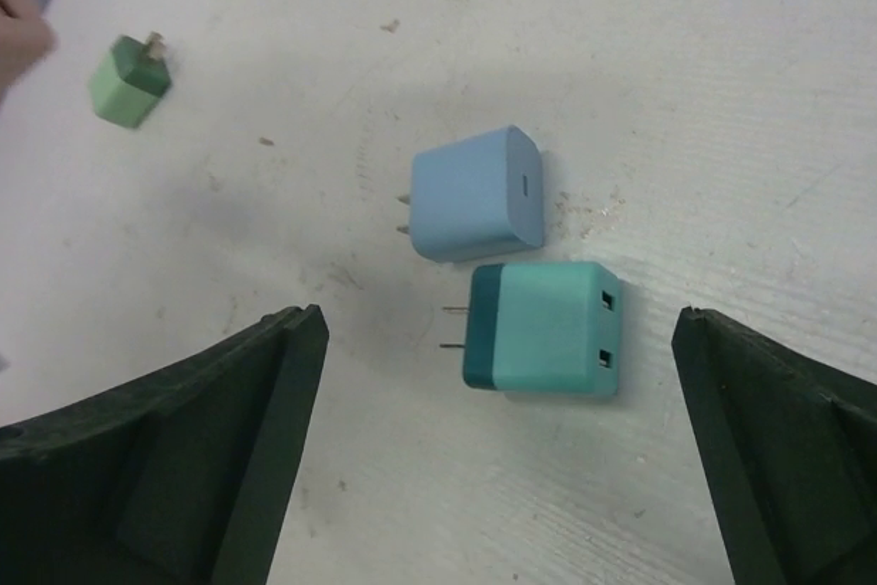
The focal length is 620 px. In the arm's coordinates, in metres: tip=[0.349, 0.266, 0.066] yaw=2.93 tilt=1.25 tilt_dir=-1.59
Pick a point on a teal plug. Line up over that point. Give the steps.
Teal plug: pixel (547, 307)
Where the gripper would land: (566, 343)
Offset right in the image ≈ -0.006 m
Offset up in the image ≈ 0.012 m
Image right, in the arm's axes = (cos(yaw), sin(yaw)) = (cos(2.93), sin(2.93)) = (-0.978, 0.210)
Image up, in the arm's axes = (-sin(yaw), cos(yaw)) = (-0.210, -0.978)
Move = offset right × image right + offset up × image up = -0.006 × (-0.978, 0.210) + 0.012 × (-0.210, -0.978) = (0.003, -0.013) m
Goal = tip + move = (0.349, 0.266) + (0.003, -0.013) = (0.352, 0.253) m
Distance to move = √(0.003² + (-0.013)²) = 0.013 m
Lined up to begin with (within 0.02 m)? 0.013 < 0.02, so yes
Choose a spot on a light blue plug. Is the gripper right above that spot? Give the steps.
Light blue plug: pixel (476, 176)
Where the gripper would land: (566, 343)
Offset right in the image ≈ -0.033 m
Offset up in the image ≈ 0.062 m
Image right, in the arm's axes = (cos(yaw), sin(yaw)) = (cos(2.93), sin(2.93)) = (-0.978, 0.210)
Image up, in the arm's axes = (-sin(yaw), cos(yaw)) = (-0.210, -0.978)
Move = offset right × image right + offset up × image up = -0.033 × (-0.978, 0.210) + 0.062 × (-0.210, -0.978) = (0.019, -0.068) m
Goal = tip + move = (0.349, 0.266) + (0.019, -0.068) = (0.368, 0.198) m
Distance to move = √(0.019² + (-0.068)²) = 0.071 m
Lined up (within 0.02 m)? 0.071 ≥ 0.02, so no
